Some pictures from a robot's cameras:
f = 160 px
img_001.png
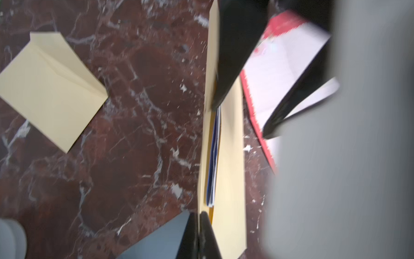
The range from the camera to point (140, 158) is 24.5 centimeters.
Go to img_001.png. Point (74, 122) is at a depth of 26.1 centimeters.
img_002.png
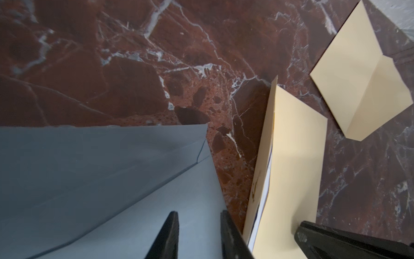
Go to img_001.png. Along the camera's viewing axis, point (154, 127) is 25.6 centimeters out.
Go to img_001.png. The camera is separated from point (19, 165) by 24.9 centimeters.
